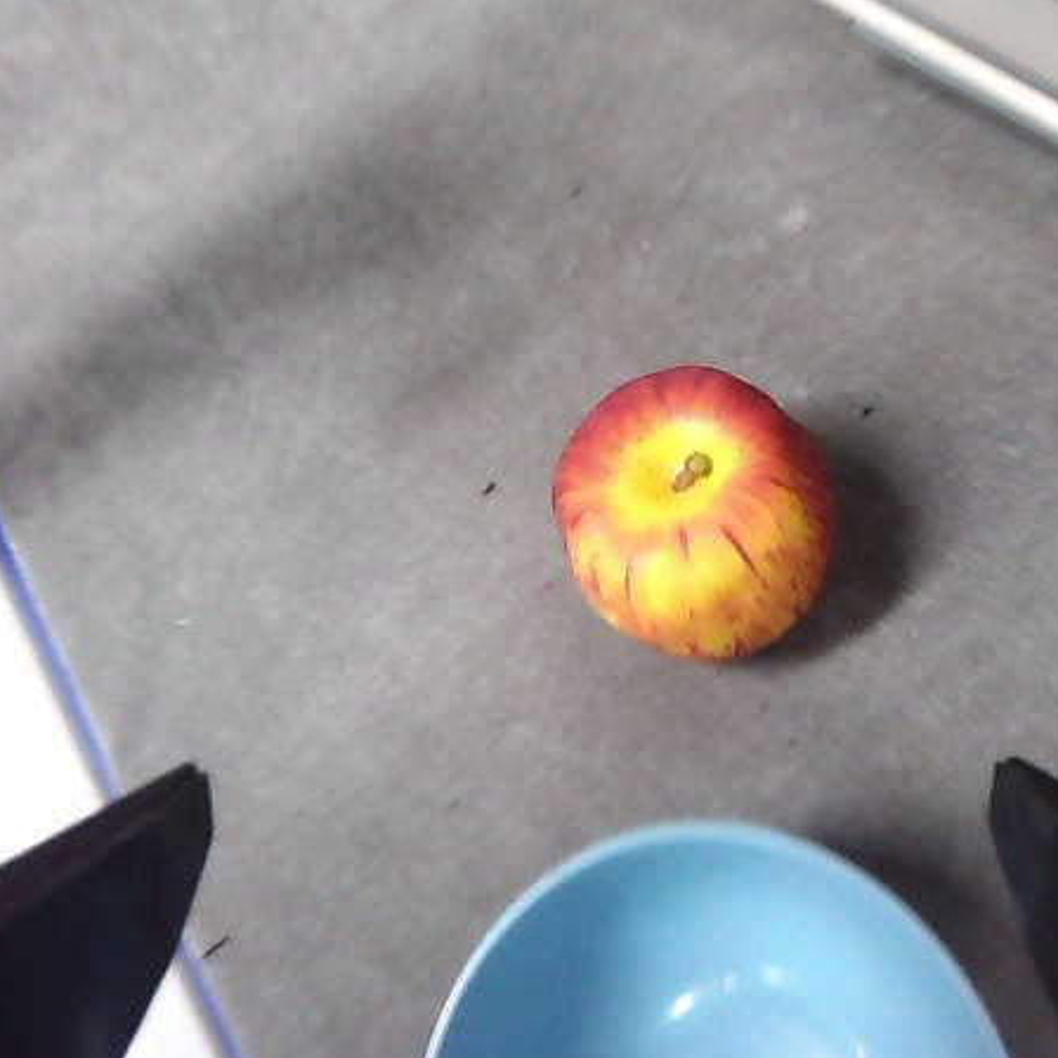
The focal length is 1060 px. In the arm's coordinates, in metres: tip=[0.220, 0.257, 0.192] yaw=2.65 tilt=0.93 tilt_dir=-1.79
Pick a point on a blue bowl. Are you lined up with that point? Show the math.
Blue bowl: pixel (721, 981)
Where the gripper would land if lowered vertically: (817, 976)
Offset right in the picture ≈ -0.024 m
Offset up in the picture ≈ 0.001 m
Picture right, in the arm's axes = (cos(yaw), sin(yaw)) = (cos(2.65), sin(2.65)) = (-0.882, 0.472)
Picture up, in the arm's axes = (-sin(yaw), cos(yaw)) = (-0.472, -0.882)
Move = offset right · picture right + offset up · picture up = -0.024 · (-0.882, 0.472) + 0.001 · (-0.472, -0.882) = (0.021, -0.012) m
Target = tip + move = (0.220, 0.257) + (0.021, -0.012) = (0.241, 0.245) m
Length of the move = √(0.021² + (-0.012)²) = 0.024 m
Lined up (within 0.02 m)? 0.024 ≥ 0.02, so no
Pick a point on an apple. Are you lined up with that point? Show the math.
Apple: pixel (693, 513)
Where the gripper would land if lowered vertically: (817, 976)
Offset right in the picture ≈ -0.012 m
Offset up in the picture ≈ 0.097 m
Picture right, in the arm's axes = (cos(yaw), sin(yaw)) = (cos(2.65), sin(2.65)) = (-0.882, 0.472)
Picture up, in the arm's axes = (-sin(yaw), cos(yaw)) = (-0.472, -0.882)
Move = offset right · picture right + offset up · picture up = -0.012 · (-0.882, 0.472) + 0.097 · (-0.472, -0.882) = (-0.035, -0.091) m
Target = tip + move = (0.220, 0.257) + (-0.035, -0.091) = (0.185, 0.166) m
Length of the move = √((-0.035)² + (-0.091)²) = 0.097 m
Lined up (within 0.02 m)? 0.097 ≥ 0.02, so no
